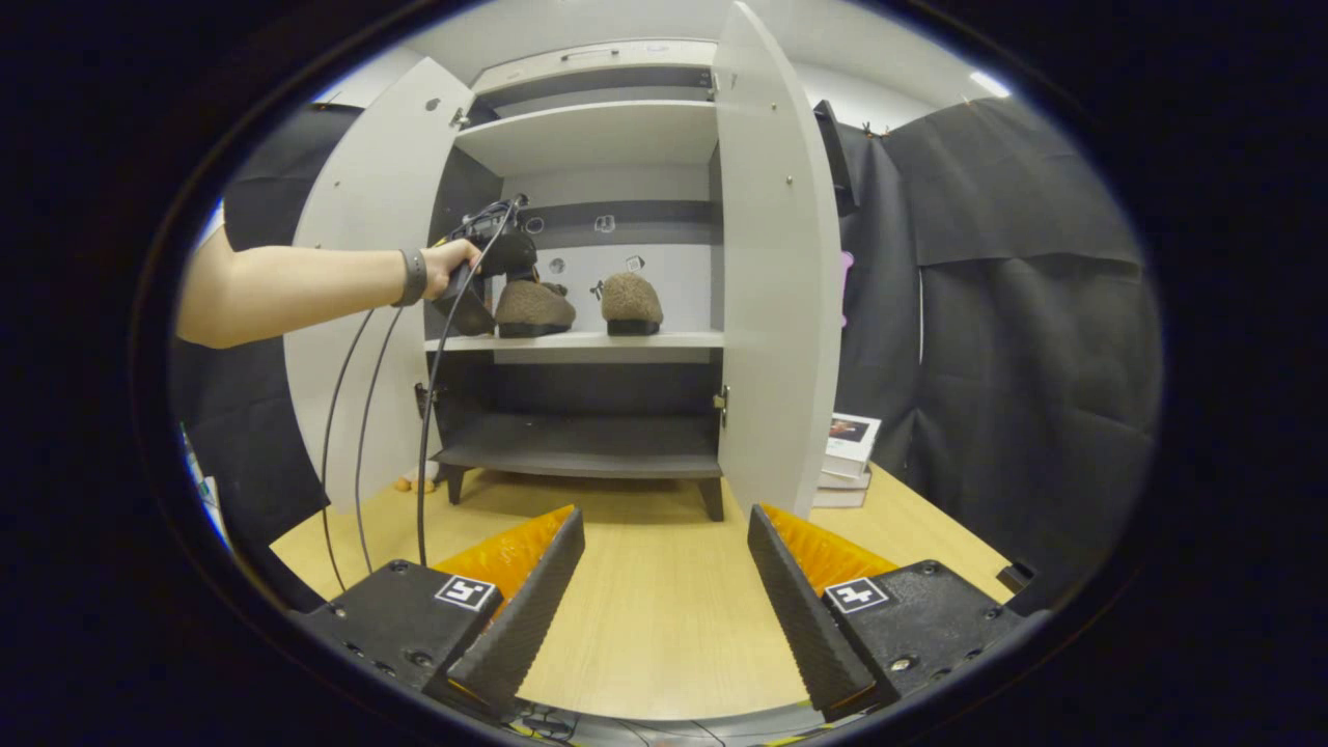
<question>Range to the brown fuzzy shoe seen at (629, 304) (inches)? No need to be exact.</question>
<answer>15 in</answer>
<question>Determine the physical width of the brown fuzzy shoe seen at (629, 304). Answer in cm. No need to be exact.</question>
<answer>7 cm</answer>
